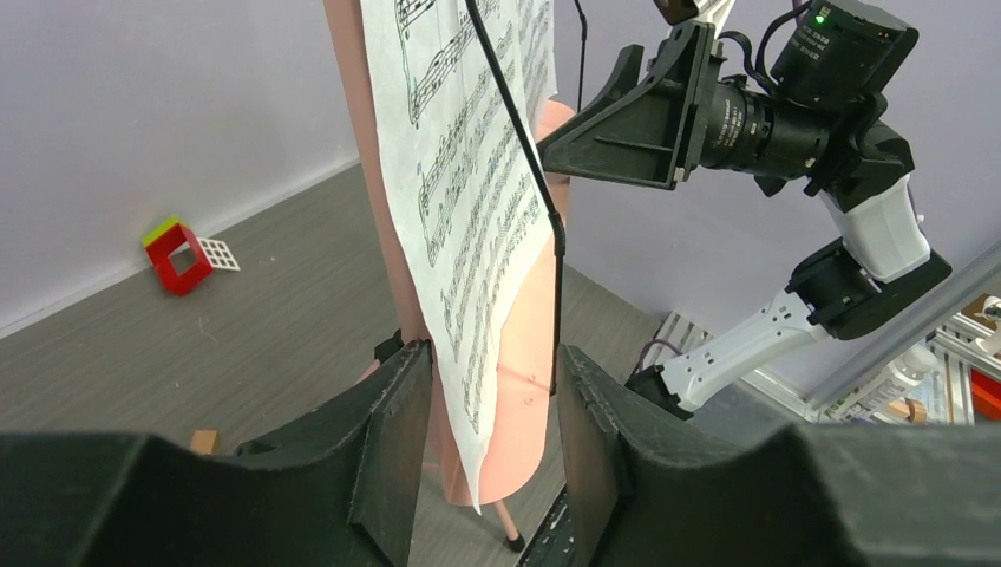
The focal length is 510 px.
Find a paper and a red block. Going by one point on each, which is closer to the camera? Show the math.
Paper: pixel (468, 212), depth ~ 18.9 cm
Red block: pixel (178, 282), depth ~ 75.1 cm
Depths: 18.9 < 75.1
Closer to the camera: paper
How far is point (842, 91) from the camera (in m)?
0.334
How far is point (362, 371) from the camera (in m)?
0.758
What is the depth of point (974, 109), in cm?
59.5
